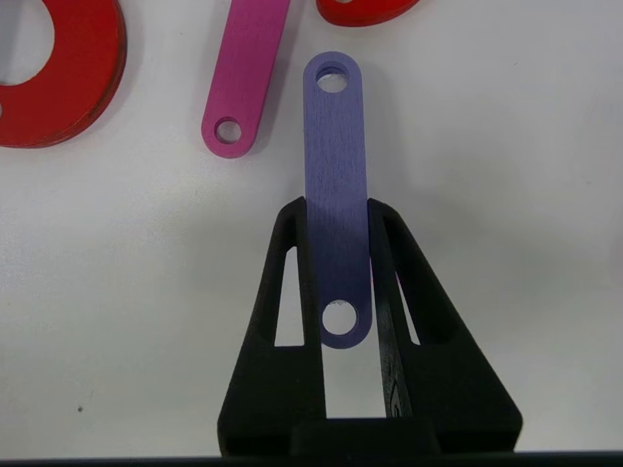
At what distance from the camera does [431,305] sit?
0.090m

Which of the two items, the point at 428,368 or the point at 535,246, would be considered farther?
the point at 535,246

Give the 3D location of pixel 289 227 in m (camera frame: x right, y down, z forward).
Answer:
(-0.006, -0.002, 0.112)

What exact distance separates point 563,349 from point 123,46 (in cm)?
18.7

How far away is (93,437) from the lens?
5.71 inches

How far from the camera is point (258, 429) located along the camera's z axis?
6.6 centimetres

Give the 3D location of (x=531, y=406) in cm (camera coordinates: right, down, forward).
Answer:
(8.1, 6.3, 15.3)

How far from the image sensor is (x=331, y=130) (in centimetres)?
11.6

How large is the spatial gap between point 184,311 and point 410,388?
9.5cm

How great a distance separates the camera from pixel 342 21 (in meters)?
0.139

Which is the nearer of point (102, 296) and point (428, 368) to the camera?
point (428, 368)

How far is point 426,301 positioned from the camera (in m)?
0.092

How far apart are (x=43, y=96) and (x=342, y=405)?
0.143 metres

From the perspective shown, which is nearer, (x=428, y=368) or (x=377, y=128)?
(x=428, y=368)

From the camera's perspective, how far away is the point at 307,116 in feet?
0.382

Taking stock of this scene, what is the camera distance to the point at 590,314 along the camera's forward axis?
0.153m

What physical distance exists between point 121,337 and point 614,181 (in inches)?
7.24

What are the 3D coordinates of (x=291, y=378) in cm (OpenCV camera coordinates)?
(-0.4, 2.5, 7.3)

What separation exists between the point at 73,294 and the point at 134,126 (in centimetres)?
6.1

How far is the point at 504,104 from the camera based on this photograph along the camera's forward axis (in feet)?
0.482

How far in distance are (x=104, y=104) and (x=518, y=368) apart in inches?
6.75
